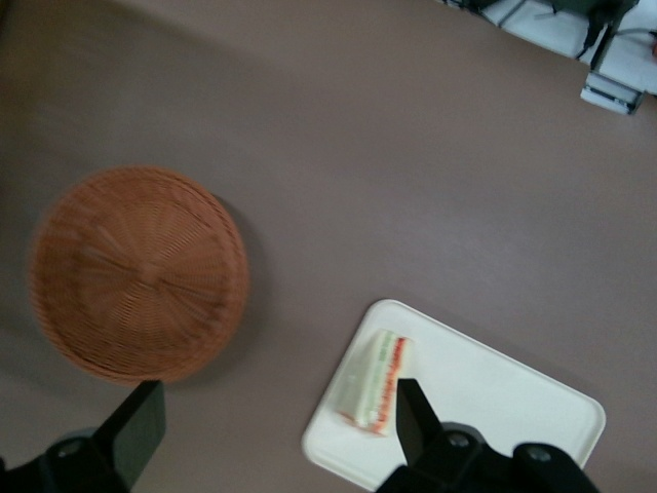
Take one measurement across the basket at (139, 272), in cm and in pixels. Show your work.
Actual size: about 29.1 cm
Opposite edges: (30, 283), (247, 266)
Size in pixels = sqrt((247 - 30)^2 + (283 - 266)^2) = 218 px
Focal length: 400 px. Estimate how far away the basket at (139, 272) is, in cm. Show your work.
Distance from the camera = focal length * actual size / size in pixels = 400 * 29.1 / 218 = 53.4 cm
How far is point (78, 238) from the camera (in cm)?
55.6
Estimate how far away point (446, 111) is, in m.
0.568
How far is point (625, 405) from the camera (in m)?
0.565
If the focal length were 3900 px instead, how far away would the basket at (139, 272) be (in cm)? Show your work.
Distance from the camera = focal length * actual size / size in pixels = 3900 * 29.1 / 218 = 520.6 cm
